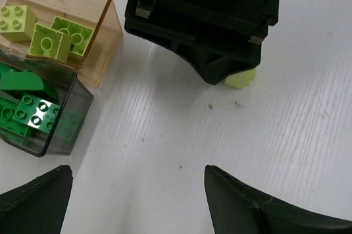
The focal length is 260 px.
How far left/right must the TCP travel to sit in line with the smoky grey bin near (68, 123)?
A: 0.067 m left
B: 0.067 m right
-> A
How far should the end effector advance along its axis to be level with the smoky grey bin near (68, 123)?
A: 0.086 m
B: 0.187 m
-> A
